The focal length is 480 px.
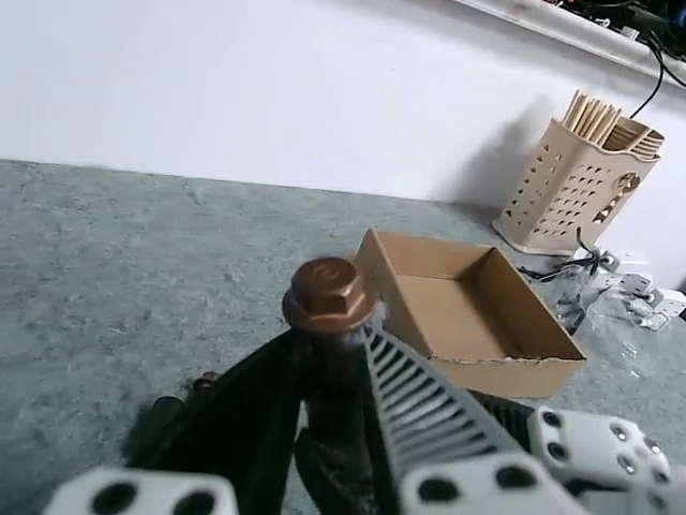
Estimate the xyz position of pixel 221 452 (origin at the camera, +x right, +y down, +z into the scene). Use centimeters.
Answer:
(-2.1, 3.4, 8.5)

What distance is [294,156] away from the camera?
0.526 meters

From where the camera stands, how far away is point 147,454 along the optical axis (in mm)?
82

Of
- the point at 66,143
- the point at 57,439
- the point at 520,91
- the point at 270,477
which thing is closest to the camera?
the point at 270,477

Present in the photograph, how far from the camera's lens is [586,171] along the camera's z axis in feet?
1.870

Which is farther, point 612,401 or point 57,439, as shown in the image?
point 612,401

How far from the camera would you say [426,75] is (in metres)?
0.512

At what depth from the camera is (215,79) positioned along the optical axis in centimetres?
44.9

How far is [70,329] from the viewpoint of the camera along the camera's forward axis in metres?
0.303

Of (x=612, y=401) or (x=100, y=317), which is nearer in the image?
(x=100, y=317)

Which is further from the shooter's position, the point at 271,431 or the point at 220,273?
the point at 220,273

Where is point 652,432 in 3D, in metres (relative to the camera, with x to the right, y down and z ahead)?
(0.262, 0.148, 0.409)

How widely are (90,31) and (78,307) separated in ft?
0.756

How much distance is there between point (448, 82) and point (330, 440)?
48.3cm

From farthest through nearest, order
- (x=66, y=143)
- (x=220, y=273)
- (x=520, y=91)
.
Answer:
(x=520, y=91) → (x=66, y=143) → (x=220, y=273)

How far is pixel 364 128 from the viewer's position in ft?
1.743

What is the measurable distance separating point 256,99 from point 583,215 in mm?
428

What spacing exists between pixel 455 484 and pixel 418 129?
52.0 cm

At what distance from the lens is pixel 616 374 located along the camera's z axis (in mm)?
460

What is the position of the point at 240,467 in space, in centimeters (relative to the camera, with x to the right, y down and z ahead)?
(-1.7, 3.6, 8.3)

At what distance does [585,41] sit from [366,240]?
32.2 cm

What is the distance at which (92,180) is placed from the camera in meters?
0.426

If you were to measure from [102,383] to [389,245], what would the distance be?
0.255m
